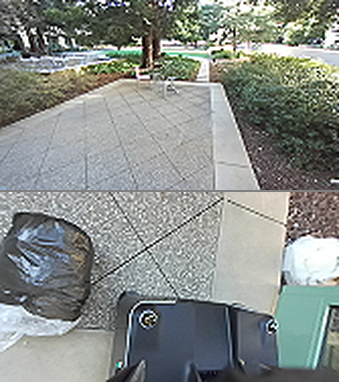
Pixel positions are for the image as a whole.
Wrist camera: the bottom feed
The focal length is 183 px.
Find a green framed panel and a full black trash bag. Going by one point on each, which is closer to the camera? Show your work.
Green framed panel: at (303, 324), depth ≈ 106.0 cm
Full black trash bag: at (47, 265), depth ≈ 56.3 cm
Comparison: 56.3 < 106.0
Closer: full black trash bag
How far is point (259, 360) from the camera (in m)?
0.742
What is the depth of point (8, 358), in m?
0.661
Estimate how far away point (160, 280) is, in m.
0.889
